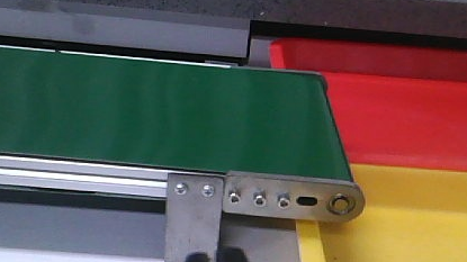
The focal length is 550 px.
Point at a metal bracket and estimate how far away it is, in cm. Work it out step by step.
Pixel: (195, 196)
Opposite edges: (167, 217), (220, 219)
Size in the image = √((220 - 167)² + (219 - 217)²) = 53 px
Real size ≈ 3.2 cm
Depth = focal length × real size / size in the image = 550 × 3.2 / 53 = 33.2 cm
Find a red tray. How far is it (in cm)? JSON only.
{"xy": [412, 106], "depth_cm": 56.2}
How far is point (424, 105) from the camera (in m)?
0.57
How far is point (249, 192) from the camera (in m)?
0.32
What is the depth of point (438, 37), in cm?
60.6
